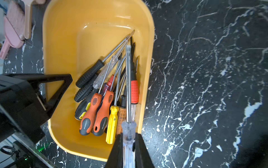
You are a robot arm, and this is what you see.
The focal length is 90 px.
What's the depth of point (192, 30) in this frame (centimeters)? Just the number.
17.4

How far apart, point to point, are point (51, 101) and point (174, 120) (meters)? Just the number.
0.222

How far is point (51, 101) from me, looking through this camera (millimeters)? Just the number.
146

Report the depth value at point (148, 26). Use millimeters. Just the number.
122

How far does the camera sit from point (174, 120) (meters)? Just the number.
0.192

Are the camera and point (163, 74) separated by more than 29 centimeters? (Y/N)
N

